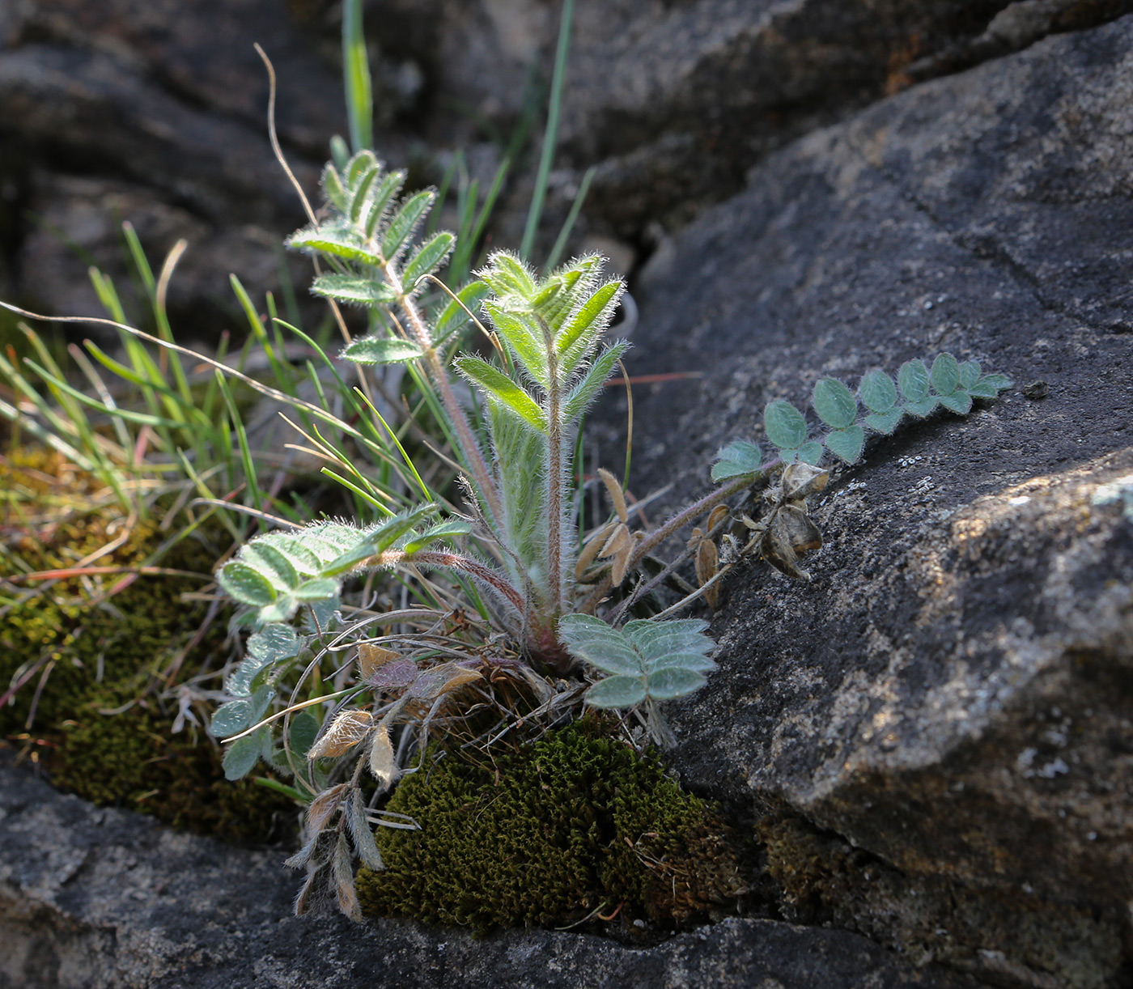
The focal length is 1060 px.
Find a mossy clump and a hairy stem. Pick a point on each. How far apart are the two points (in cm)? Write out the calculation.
Mossy clump: at (554, 838), depth ~ 16.3 cm
Hairy stem: at (555, 476), depth ~ 16.7 cm
Gap across the image ~ 5.6 cm
Depth gap = 16.7 - 16.3 = 0.4 cm
Total distance = sqrt(gap across the image**2 + depth gap**2) = sqrt(5.6**2 + 0.4**2) = 5.6 cm
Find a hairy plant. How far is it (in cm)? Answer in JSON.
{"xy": [501, 536], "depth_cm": 17.4}
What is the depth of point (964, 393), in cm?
17.1
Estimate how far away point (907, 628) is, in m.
0.144
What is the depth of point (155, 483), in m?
0.249
